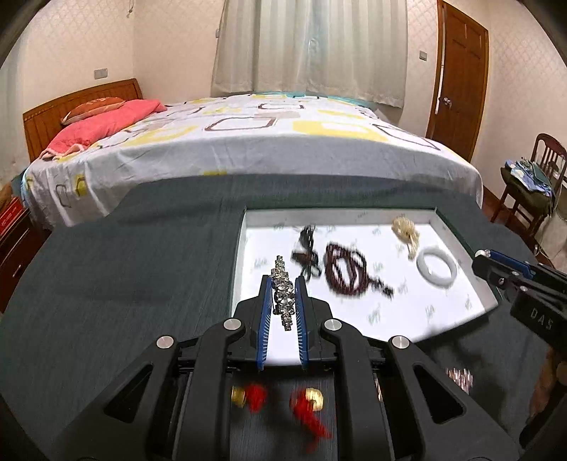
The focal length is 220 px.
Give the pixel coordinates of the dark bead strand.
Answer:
(349, 271)

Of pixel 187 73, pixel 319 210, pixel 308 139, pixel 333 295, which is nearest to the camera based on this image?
pixel 333 295

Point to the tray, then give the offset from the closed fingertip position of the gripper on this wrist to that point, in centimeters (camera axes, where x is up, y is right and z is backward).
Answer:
(460, 241), offset (1.6, 27.7, -12.9)

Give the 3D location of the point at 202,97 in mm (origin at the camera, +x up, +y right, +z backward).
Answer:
(1189, -738, -1622)

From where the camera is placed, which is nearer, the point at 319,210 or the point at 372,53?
the point at 319,210

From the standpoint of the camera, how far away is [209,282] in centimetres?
24.2

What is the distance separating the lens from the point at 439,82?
136.3cm

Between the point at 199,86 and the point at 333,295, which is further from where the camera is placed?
the point at 199,86

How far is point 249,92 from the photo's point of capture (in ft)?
5.175

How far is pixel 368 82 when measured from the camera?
1.433 m

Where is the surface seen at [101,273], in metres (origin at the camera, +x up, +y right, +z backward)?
(-0.065, -0.266, -0.232)

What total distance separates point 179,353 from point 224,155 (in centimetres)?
51.2

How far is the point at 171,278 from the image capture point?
24.2 centimetres

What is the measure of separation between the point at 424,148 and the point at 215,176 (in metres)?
0.586

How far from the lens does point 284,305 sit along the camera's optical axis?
118 millimetres

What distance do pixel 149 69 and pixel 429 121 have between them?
110.55 inches

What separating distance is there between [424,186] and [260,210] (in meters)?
0.464

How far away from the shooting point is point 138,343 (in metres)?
0.168

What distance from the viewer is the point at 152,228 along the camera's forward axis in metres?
0.315

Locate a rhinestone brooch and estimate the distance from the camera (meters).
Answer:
(284,294), 0.121 meters
